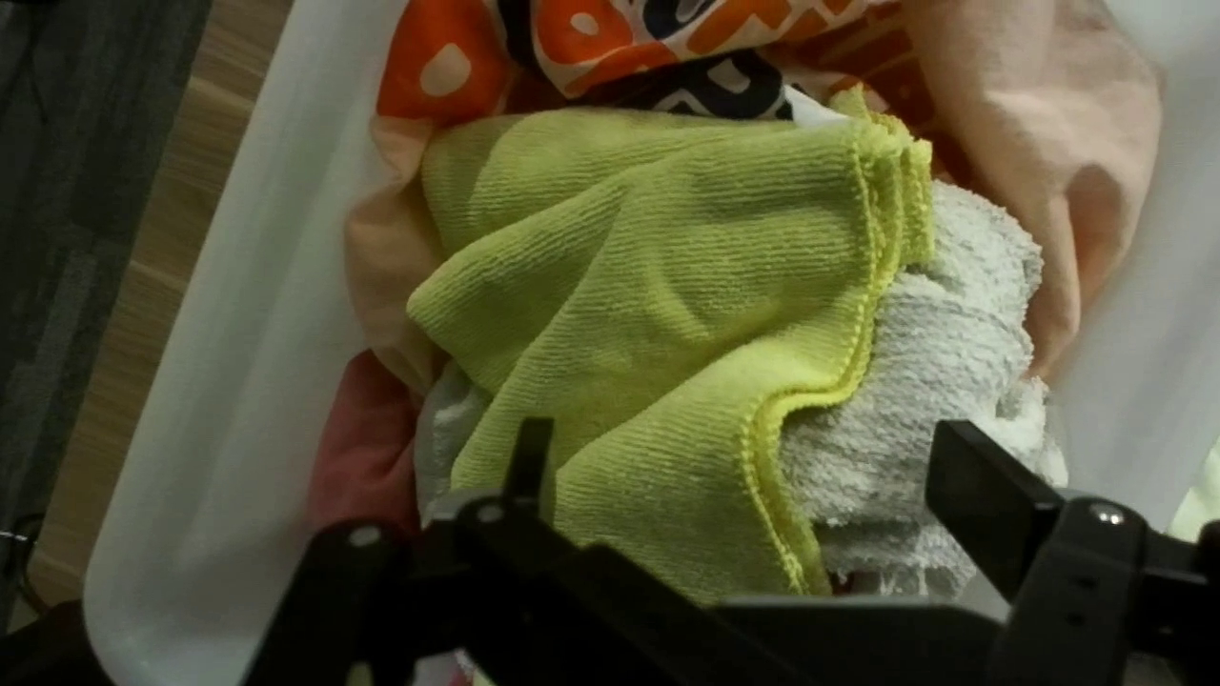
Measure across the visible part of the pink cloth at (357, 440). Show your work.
Physical size ~ 3.4 cm
Opposite edges: (321, 439), (412, 443)
Size in the image = sqrt((412 - 321)**2 + (443 - 439)**2) = 91 px
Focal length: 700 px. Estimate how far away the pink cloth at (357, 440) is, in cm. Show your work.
Distance from the camera = focal length * physical size / size in the image = 700 * 3.4 / 91 = 26.2 cm
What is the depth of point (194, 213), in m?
0.586
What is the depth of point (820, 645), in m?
0.088
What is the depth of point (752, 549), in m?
0.170
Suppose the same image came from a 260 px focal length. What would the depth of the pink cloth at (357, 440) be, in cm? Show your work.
Distance from the camera = focal length * physical size / size in the image = 260 * 3.4 / 91 = 9.7 cm
